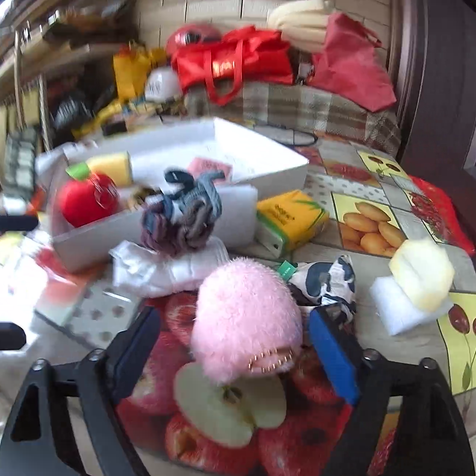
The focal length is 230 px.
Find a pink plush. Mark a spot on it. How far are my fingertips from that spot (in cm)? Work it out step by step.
Where the fingertips would meet: at (235, 310), depth ≈ 12.9 cm
Pink plush: at (247, 313), depth ≈ 10.6 cm
Forward = object depth - fingertip depth = 10.6 - 12.9 = -2.3 cm
Right of the fingertips ≈ 0.6 cm
Down from the fingertips ≈ -0.5 cm
Straight-line distance = √(forward² + right² + down²) = √((-2.3)² + 0.6² + (-0.5)²) = 2.4 cm
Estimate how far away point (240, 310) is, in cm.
10.7
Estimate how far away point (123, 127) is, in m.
0.496
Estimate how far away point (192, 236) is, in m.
0.129
